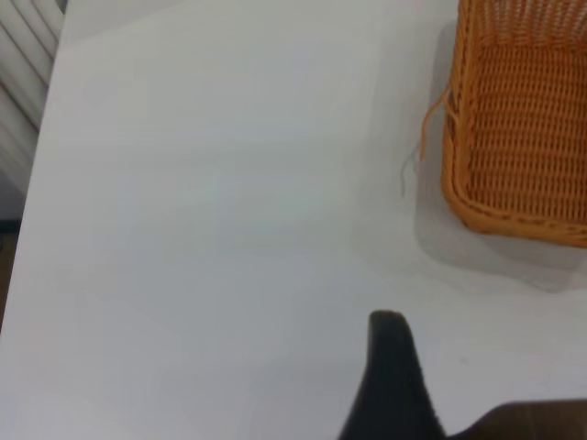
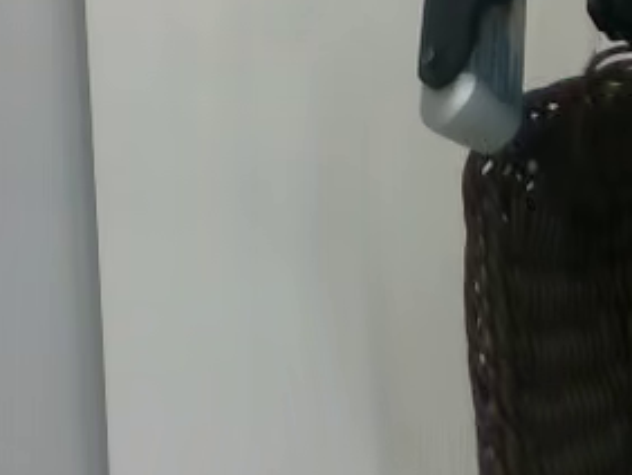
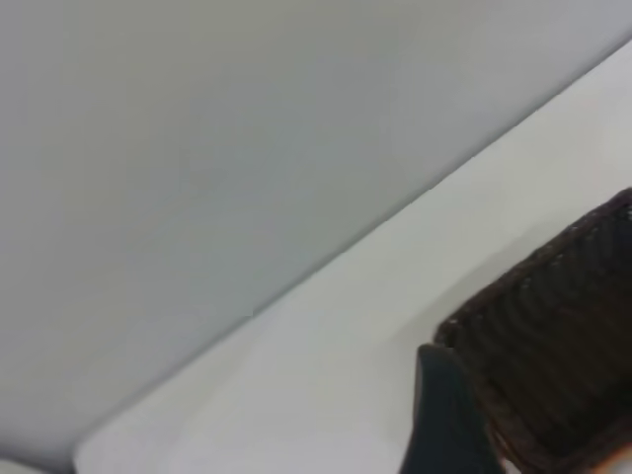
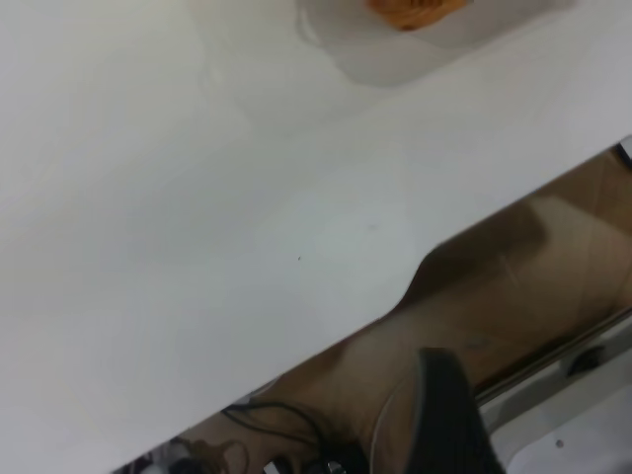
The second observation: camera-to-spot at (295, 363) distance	63 cm
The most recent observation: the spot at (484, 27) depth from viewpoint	42 cm
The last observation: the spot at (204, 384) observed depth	37 cm
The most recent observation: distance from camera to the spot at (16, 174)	40 cm
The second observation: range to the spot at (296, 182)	65 cm
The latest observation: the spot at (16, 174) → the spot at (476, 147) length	31 cm
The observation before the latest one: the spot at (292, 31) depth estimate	55 cm
